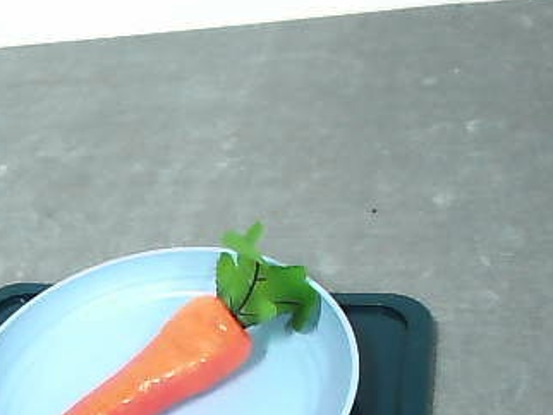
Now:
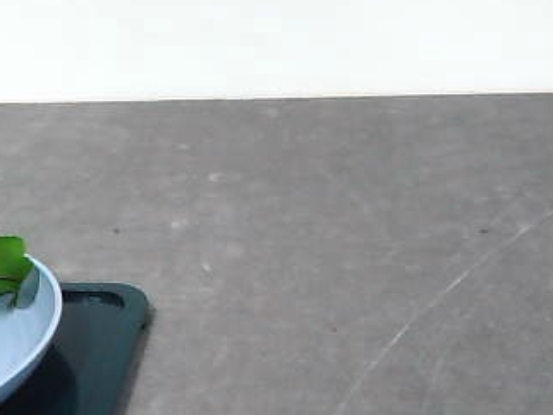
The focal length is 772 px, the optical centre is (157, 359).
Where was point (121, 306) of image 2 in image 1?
[403, 324]
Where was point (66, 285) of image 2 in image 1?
[339, 299]
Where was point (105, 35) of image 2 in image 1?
out of view
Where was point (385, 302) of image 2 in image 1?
out of view
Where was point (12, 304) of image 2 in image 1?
[291, 326]
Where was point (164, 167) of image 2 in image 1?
[411, 113]
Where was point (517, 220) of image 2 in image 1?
out of view
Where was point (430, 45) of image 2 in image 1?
out of view
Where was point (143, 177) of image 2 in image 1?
[390, 130]
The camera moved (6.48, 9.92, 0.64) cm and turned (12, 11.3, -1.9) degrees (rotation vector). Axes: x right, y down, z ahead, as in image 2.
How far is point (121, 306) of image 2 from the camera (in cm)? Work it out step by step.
Same point in image 1: (403, 324)
Lens distortion: small
Corrected for the turn = (403, 324) rotated by (-12, -11.3, 1.9) degrees = (243, 491)
Disparity in y = 491 − 306 = 185 px
Pixels from centre = 491 − 359 = 132 px
Depth = (focal length × move down − pixels from centre × move ahead) / disparity = (772 × 9.92 − 132 × 0.64) / 185 = (7658.24 − 84.48) / 185 = 7573.76 / 185 = 40.9 cm
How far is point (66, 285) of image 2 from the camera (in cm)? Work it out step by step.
Same point in image 1: (339, 299)
Lens distortion: small
Corrected for the turn = (339, 299) rotated by (-12, -11.3, 1.9) degrees = (183, 465)
Disparity in y = 465 − 285 = 180 px
Pixels from centre = 465 − 359 = 106 px
Depth = (focal length × move down − pixels from centre × move ahead) / disparity = (772 × 9.92 − 106 × 0.64) / 180 = (7658.24 − 67.84) / 180 = 7590.4 / 180 = 42.2 cm
